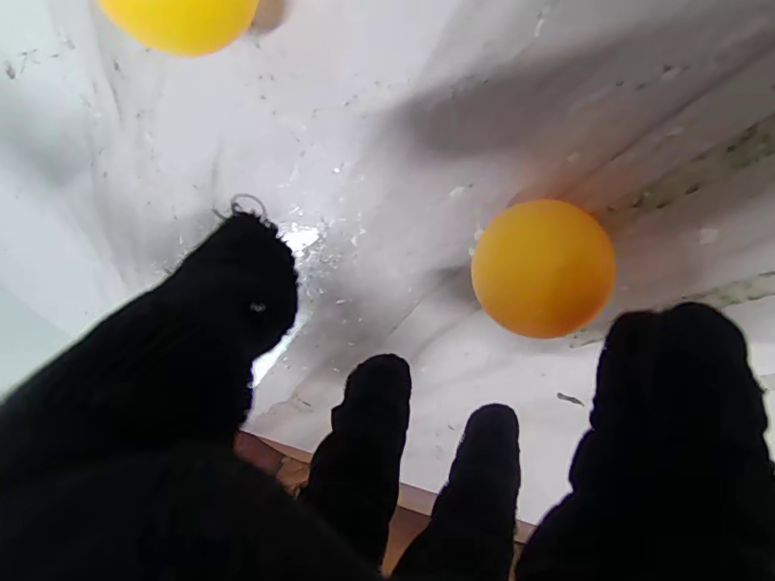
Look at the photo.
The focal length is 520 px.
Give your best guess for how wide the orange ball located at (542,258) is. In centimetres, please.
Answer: 3.9 cm
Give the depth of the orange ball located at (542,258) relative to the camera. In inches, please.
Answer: 5.4 in
